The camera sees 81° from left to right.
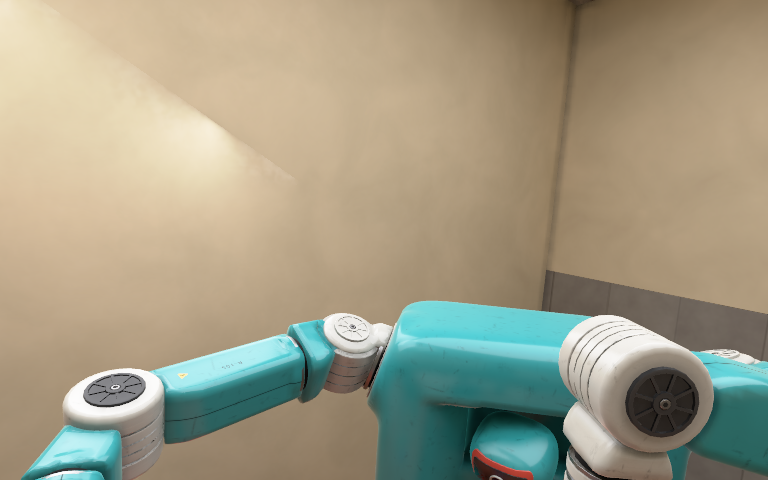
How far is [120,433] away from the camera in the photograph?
0.451 metres

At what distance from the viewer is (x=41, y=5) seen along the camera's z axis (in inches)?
40.53

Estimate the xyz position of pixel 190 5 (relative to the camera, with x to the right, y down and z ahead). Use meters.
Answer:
(-0.523, -0.633, 1.218)

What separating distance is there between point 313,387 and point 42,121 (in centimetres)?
95.2

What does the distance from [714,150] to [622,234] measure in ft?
1.642

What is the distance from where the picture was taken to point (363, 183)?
1.641 metres

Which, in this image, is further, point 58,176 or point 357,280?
point 357,280

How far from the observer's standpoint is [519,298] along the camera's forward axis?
7.669 feet

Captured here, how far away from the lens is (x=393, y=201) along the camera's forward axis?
1.738 meters

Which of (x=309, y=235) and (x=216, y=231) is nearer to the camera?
(x=216, y=231)

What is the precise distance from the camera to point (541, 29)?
7.103 feet

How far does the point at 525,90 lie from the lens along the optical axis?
2.149 meters

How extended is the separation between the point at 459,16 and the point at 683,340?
1.665m

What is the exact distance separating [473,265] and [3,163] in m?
1.681

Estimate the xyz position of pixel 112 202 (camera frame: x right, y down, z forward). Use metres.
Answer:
(-0.701, -0.097, 1.165)

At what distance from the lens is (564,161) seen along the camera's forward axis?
7.783 feet

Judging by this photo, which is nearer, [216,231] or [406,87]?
[216,231]

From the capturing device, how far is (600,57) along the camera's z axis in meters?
2.222

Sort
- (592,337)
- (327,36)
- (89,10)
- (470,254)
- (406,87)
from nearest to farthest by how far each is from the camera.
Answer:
(592,337), (89,10), (327,36), (406,87), (470,254)

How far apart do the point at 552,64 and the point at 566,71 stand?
13.2 centimetres

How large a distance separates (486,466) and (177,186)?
3.514 ft

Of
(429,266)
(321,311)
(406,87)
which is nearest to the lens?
(321,311)

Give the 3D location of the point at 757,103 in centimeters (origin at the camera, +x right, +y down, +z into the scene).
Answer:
(144.5, -52.8, 174.4)
